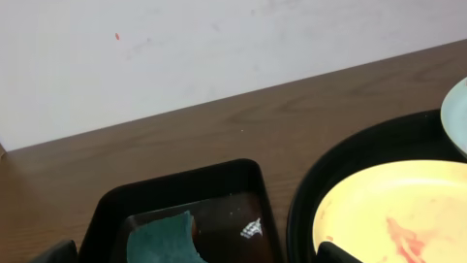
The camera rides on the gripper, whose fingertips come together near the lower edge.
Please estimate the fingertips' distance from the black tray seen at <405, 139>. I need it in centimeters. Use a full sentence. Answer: The distance from the fingertips to the black tray seen at <405, 139> is 35.5cm.
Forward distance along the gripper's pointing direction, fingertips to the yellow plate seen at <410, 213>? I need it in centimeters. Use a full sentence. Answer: To be level with the yellow plate, the gripper must still advance 15.0cm.
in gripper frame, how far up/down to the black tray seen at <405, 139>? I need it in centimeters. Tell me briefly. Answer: The gripper should go 7.7cm down.
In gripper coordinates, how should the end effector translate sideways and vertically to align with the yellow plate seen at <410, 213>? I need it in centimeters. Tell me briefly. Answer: It's 18.9cm to the right and 10.2cm down.
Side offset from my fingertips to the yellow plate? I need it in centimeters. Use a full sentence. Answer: Relative to the jaws, the side-to-side position of the yellow plate is 18.9cm to the right.
